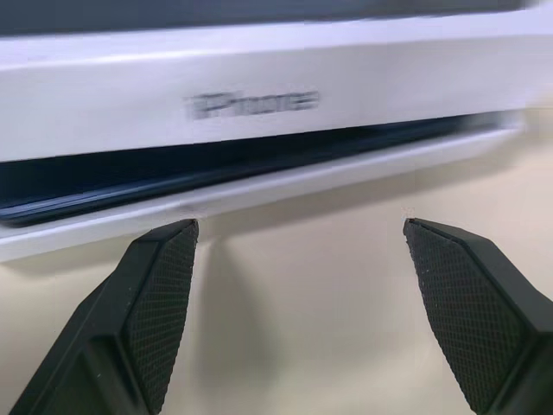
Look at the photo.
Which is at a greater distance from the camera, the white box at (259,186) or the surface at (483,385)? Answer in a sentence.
Ranking the white box at (259,186) and the surface at (483,385) by depth, the farther comes out as the white box at (259,186).
